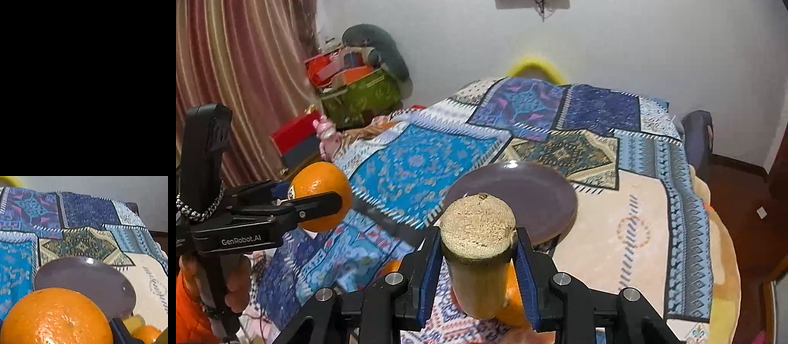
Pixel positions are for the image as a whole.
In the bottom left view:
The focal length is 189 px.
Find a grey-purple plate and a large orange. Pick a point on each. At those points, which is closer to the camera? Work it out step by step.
Grey-purple plate: pixel (87, 279), depth ≈ 38.1 cm
Large orange: pixel (56, 343), depth ≈ 8.0 cm
Compare the depths: 8.0 < 38.1
Closer: large orange
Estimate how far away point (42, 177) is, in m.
1.260
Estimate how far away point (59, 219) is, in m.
0.581
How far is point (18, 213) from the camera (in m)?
0.514
